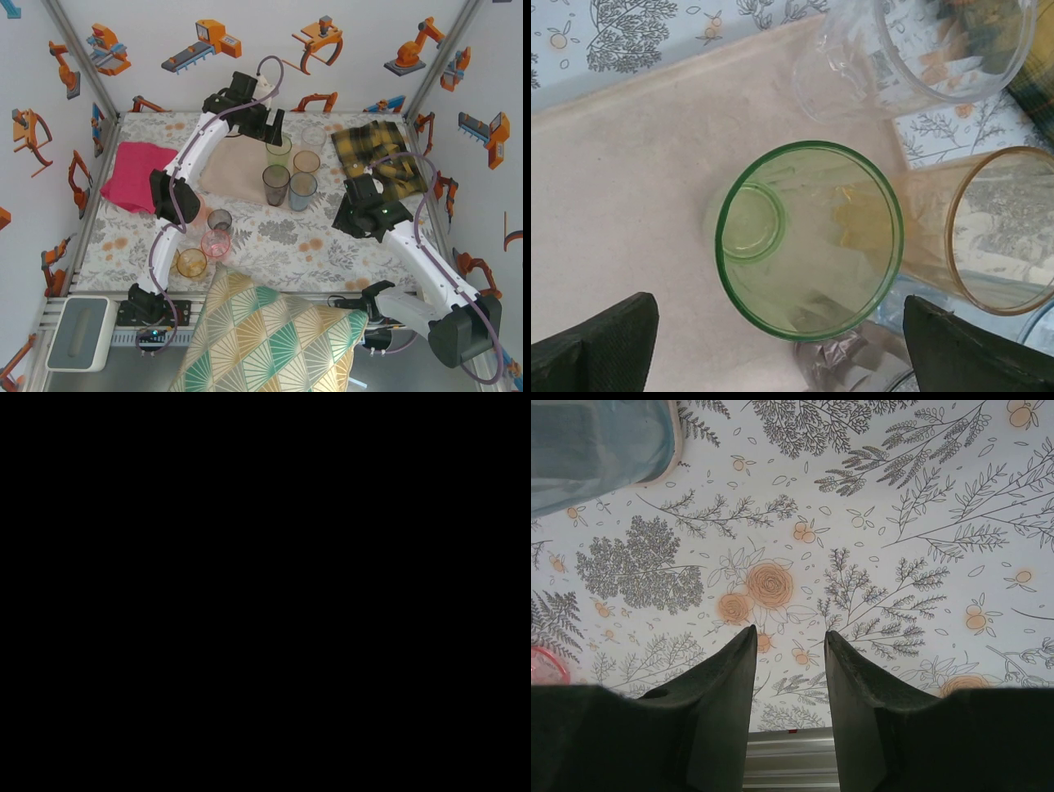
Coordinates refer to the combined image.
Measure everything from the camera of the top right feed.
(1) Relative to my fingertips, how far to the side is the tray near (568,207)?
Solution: Left 13.7 cm.
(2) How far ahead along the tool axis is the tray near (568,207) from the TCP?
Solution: About 11.1 cm.
